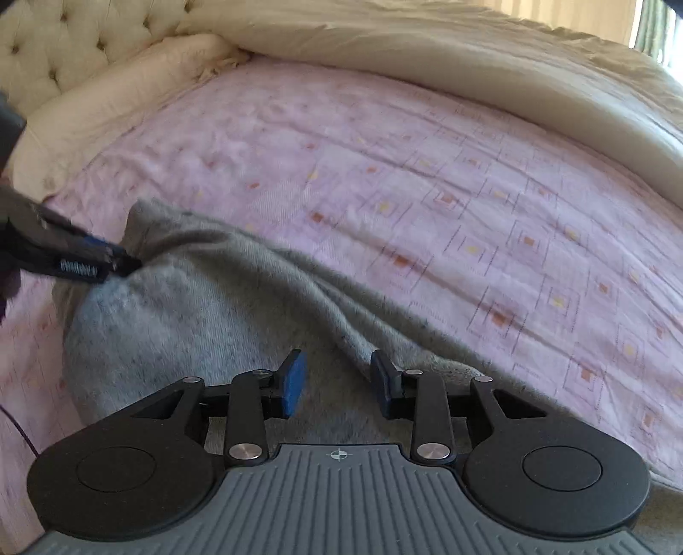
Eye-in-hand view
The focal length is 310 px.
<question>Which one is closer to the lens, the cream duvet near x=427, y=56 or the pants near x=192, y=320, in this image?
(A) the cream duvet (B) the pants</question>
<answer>(B) the pants</answer>
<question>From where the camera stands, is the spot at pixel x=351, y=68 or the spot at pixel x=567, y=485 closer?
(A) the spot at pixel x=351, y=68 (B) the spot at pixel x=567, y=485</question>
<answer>(B) the spot at pixel x=567, y=485</answer>
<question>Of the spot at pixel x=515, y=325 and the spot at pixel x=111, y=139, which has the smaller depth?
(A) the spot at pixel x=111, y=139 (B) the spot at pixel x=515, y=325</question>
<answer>(B) the spot at pixel x=515, y=325</answer>
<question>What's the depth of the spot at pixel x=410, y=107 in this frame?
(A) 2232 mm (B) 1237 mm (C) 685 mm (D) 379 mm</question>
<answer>(D) 379 mm</answer>
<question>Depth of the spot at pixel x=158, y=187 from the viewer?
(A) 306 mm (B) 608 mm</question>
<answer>(A) 306 mm</answer>
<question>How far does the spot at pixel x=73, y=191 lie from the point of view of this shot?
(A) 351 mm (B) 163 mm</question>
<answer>(A) 351 mm</answer>
